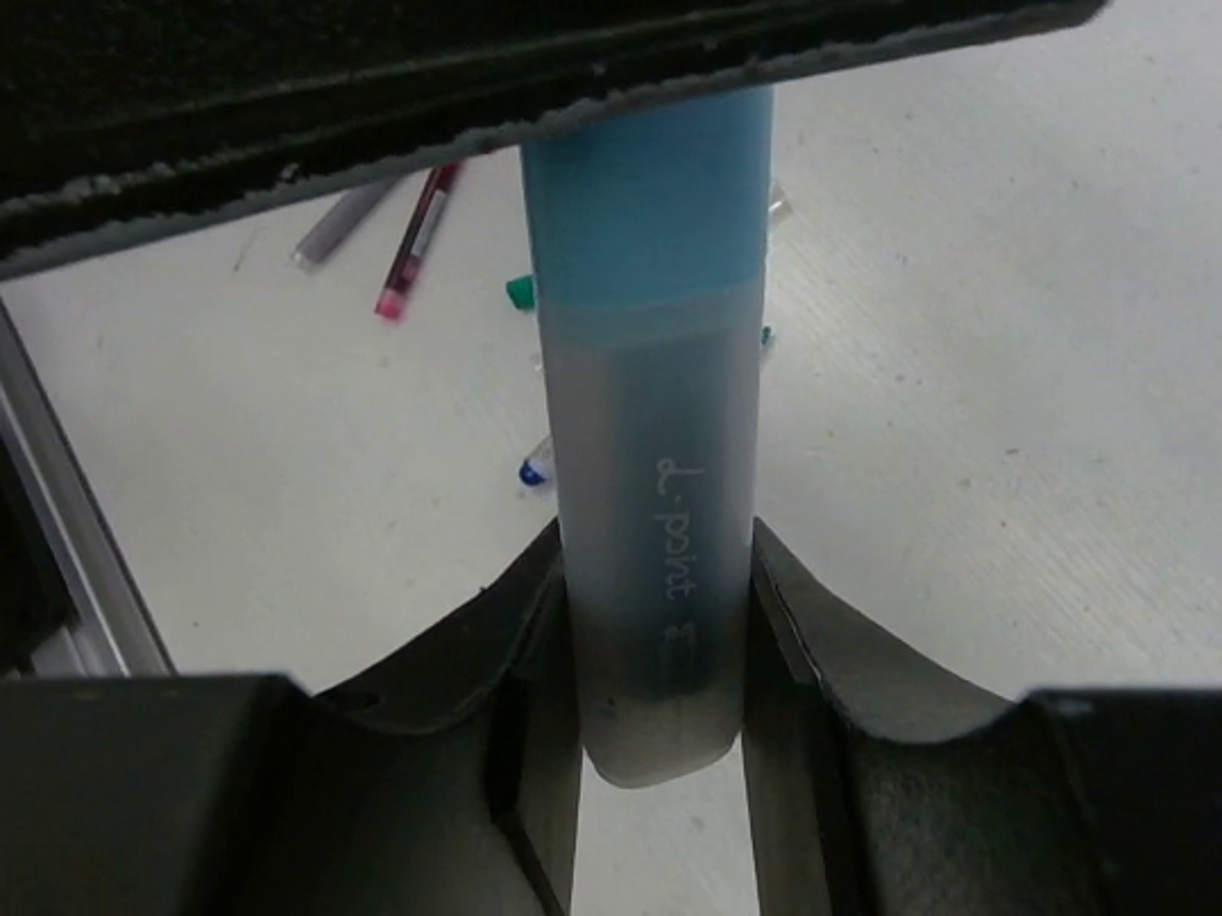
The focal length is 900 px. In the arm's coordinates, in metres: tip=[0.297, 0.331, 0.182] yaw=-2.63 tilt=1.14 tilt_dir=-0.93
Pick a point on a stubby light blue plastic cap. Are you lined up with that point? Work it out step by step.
Stubby light blue plastic cap: at (642, 202)
Where the gripper would land if lowered vertically: (660, 493)
Offset right in the image ≈ 0.020 m, after correcting for the viewing angle (in raw pixels, the point is left of the landing spot)
Offset up in the image ≈ 0.015 m
Image right, in the arm's axes = (cos(yaw), sin(yaw)) = (cos(-2.63), sin(-2.63)) = (-0.872, -0.490)
Image up, in the arm's axes = (-sin(yaw), cos(yaw)) = (0.490, -0.872)
Move = offset right × image right + offset up × image up = 0.020 × (-0.872, -0.490) + 0.015 × (0.490, -0.872) = (-0.010, -0.023) m
Goal = tip + move = (0.297, 0.331) + (-0.010, -0.023) = (0.287, 0.308) m
Length of the move = √((-0.010)² + (-0.023)²) = 0.025 m
Lined up (within 0.02 m)? 0.025 ≥ 0.02, so no
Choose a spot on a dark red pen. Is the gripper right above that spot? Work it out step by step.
Dark red pen: at (427, 218)
Where the gripper would land if lowered vertically: (660, 493)
Offset right in the image ≈ -0.151 m
Offset up in the image ≈ 0.138 m
Image right, in the arm's axes = (cos(yaw), sin(yaw)) = (cos(-2.63), sin(-2.63)) = (-0.872, -0.490)
Image up, in the arm's axes = (-sin(yaw), cos(yaw)) = (0.490, -0.872)
Move = offset right × image right + offset up × image up = -0.151 × (-0.872, -0.490) + 0.138 × (0.490, -0.872) = (0.199, -0.046) m
Goal = tip + move = (0.297, 0.331) + (0.199, -0.046) = (0.496, 0.285) m
Length of the move = √(0.199² + (-0.046)²) = 0.204 m
Lined up (within 0.02 m)? 0.204 ≥ 0.02, so no
